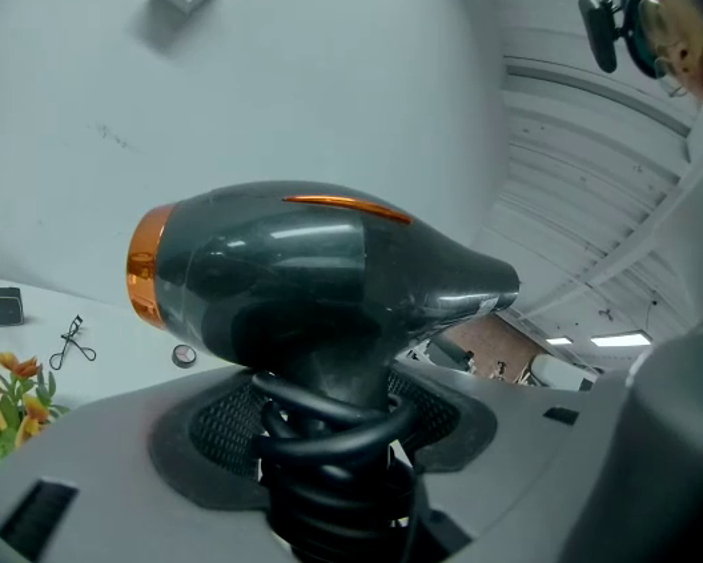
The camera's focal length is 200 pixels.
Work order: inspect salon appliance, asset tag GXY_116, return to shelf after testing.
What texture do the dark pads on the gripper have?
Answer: They have a bumpy, grid-like texture.
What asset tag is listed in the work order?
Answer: The asset tag listed is GXY_116.
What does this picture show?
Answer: A gripper holds a dark hair dryer with orange trim and its cord wrapped around the handle, with a white surface holding a few small items and flowers behind it.
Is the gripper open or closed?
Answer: Closed around something
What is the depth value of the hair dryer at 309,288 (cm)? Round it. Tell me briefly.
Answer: Roughly 7 centimeters from the viewpoint.
